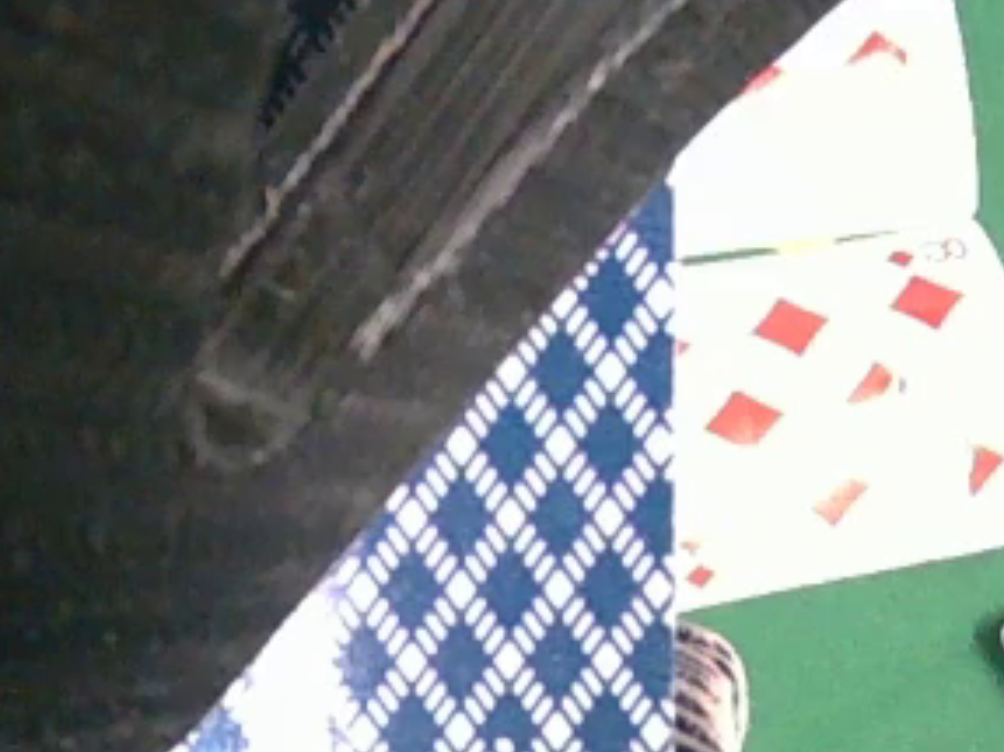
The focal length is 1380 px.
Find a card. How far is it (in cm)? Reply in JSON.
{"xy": [865, 428], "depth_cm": 24.3}
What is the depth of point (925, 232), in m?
0.25
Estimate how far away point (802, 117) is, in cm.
24.9
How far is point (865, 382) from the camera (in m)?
0.24
